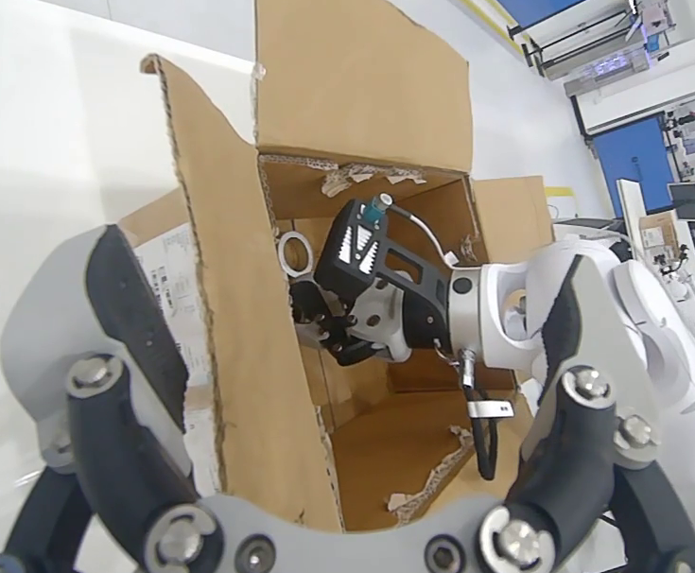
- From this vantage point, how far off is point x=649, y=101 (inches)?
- It's about 183.4 inches away.
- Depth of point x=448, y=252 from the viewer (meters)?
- I'd say 0.469 meters.
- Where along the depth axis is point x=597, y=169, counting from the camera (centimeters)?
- I'd say 502.1 centimeters.
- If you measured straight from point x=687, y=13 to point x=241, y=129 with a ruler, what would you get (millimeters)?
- Around 6170 millimeters, point to point.
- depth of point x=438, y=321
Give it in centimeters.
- About 34.2 centimeters from the camera.
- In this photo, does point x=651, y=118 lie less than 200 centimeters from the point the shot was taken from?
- Nope.
